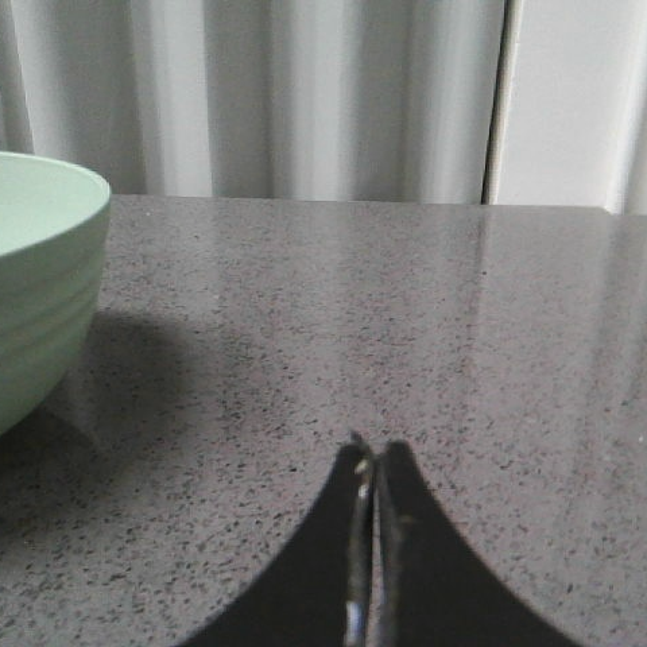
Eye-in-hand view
1. How close are the fingertips to the green bowl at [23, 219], distance-wise?
Options: 271 mm | 64 mm | 559 mm | 131 mm
271 mm
